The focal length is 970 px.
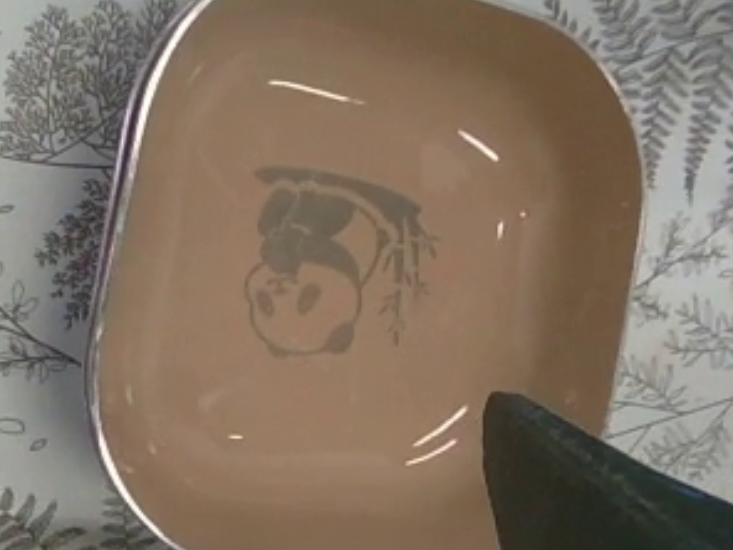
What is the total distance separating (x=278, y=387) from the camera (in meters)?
0.26

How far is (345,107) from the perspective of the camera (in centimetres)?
26.1

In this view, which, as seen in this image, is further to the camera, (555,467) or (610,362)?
(610,362)

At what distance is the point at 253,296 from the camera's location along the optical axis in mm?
257

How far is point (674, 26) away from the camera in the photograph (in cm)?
33.1

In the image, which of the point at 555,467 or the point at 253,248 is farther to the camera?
the point at 253,248

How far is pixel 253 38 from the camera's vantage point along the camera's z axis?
237 mm

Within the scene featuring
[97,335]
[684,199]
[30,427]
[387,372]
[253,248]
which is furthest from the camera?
[684,199]

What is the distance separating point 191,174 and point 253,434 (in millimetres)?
72

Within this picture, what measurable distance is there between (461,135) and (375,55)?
0.04 meters

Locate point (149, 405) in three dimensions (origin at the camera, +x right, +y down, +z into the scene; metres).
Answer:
(-0.055, 0.033, 0.243)

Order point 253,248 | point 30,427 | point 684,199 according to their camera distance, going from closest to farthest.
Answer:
point 30,427
point 253,248
point 684,199

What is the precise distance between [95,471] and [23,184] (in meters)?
0.08

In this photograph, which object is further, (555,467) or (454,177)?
(454,177)

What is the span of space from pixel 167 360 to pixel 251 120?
6.6 cm

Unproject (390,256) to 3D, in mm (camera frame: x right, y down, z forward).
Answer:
(6, -5, 274)

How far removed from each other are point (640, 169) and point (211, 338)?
0.12 meters

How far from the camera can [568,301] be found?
0.28 m

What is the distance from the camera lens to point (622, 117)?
0.26 metres

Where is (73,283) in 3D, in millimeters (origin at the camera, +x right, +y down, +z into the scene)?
(-73, 2, 236)

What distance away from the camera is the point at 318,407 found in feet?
0.88

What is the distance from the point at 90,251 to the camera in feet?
0.78
